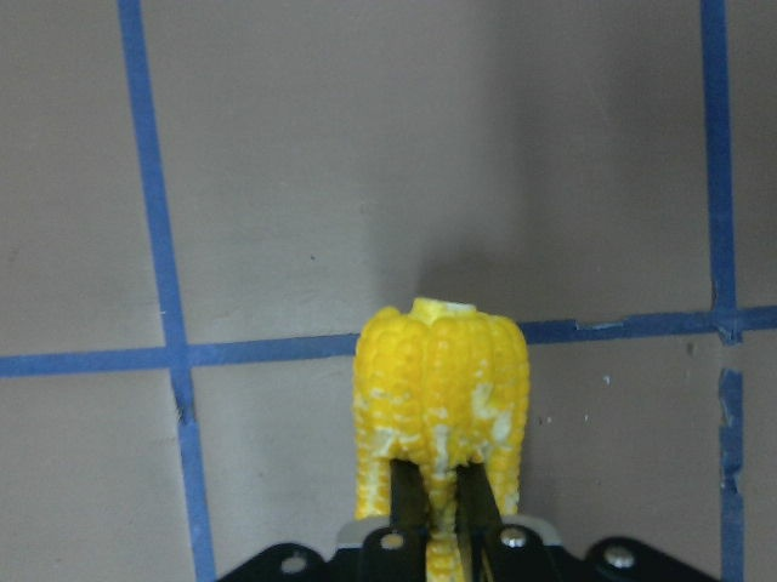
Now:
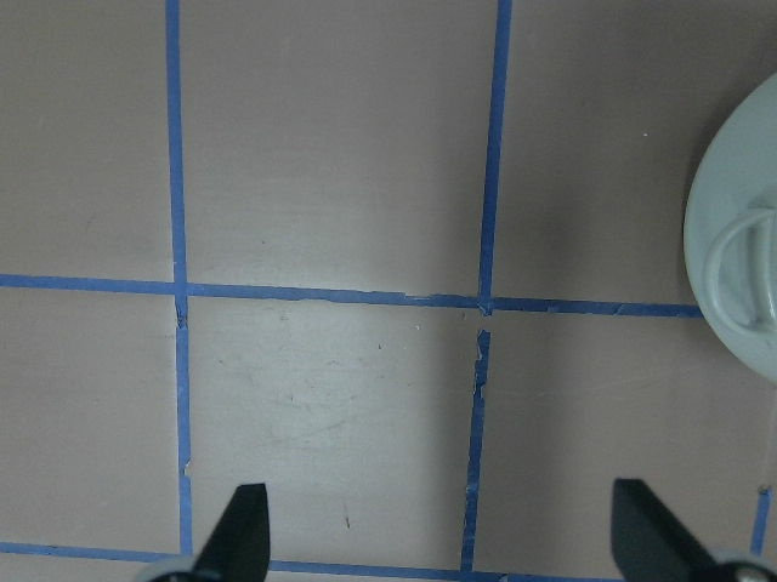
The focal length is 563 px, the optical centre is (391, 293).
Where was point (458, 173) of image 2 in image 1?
[657, 87]
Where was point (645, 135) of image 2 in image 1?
out of view
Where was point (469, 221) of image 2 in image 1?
[686, 172]
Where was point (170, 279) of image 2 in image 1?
[158, 342]
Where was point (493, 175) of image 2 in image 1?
[724, 81]
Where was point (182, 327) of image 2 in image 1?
[188, 423]
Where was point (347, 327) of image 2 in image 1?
hidden
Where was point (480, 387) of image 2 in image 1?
[732, 475]
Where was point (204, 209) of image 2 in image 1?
[204, 211]
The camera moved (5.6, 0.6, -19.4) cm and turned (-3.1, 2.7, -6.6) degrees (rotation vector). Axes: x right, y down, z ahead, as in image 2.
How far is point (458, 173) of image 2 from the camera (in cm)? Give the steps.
In image 1: (657, 87)
Lens distortion: small
Corrected for the turn = (657, 87) rotated by (3.1, -2.7, 6.6) degrees = (654, 87)
Parallax in x = 654 - 458 = 196 px
Pixels from centre = 654 - 391 = 263 px
Depth = (focal length * move right - pixels from centre * move ahead) / parallax = (563 * 5.6 - 263 * (-19.4)) / 196 = (3152.8 - (-5102.2)) / 196 = 8255 / 196 = 42.1 cm
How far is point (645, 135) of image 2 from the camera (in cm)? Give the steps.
In image 1: out of view, so can't triangulate
Estimated depth ~ 41.2 cm
